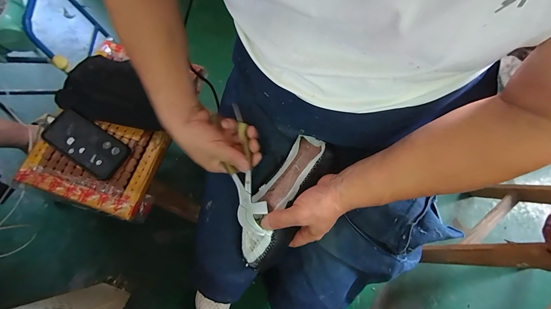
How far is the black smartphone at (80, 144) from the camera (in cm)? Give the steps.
Edges: (53, 120), (119, 167)
True span across the view ≈ 16.1 cm
Span in the image = √((119 − 53)² + (167 − 120)²) = 81 px
Focal length ≈ 260 px
Distance = focal length × true span ÷ span in the image = 260 × 16.1 ÷ 81 = 51.7 cm
